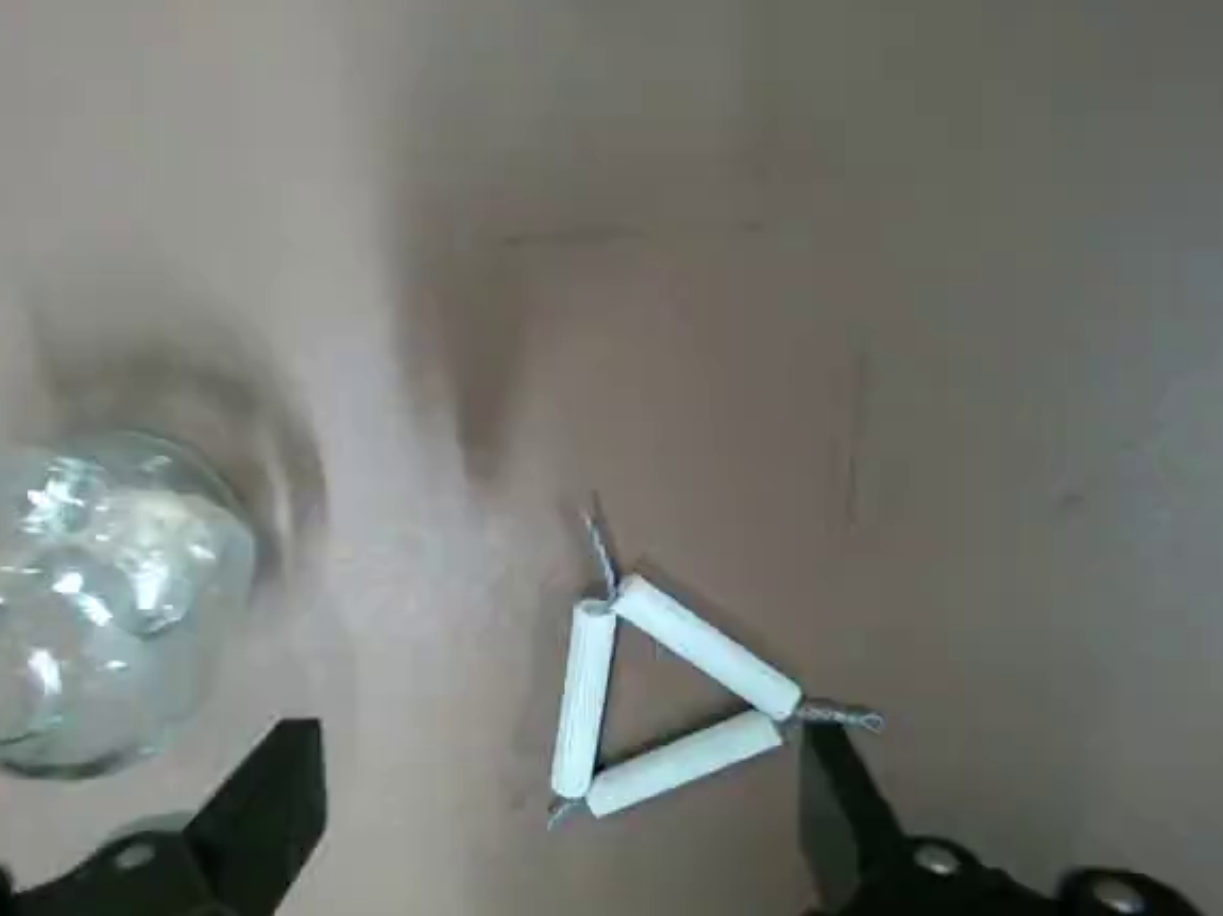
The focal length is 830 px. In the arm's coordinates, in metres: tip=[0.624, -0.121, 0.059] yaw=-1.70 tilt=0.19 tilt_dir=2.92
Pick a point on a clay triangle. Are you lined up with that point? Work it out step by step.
Clay triangle: at (687, 763)
Going straight down, the gripper lands at: (587, 585)
Error right in the picture ~ 0.027 m
Error up in the picture ~ -0.052 m
Picture right, in the arm's axes = (cos(yaw), sin(yaw)) = (cos(-1.70), sin(-1.70)) = (-0.129, -0.992)
Picture up, in the arm's axes = (-sin(yaw), cos(yaw)) = (0.992, -0.129)
Move = error right * picture right + error up * picture up = 0.027 * (-0.129, -0.992) + (-0.052) * (0.992, -0.129) = (-0.055, -0.020) m
Goal = tip + move = (0.624, -0.121) + (-0.055, -0.020) = (0.569, -0.141) m
Distance to move = sqrt((-0.055)**2 + (-0.020)**2) = 0.059 m
Lined up (within 0.02 m)? 0.059 >= 0.02, so no
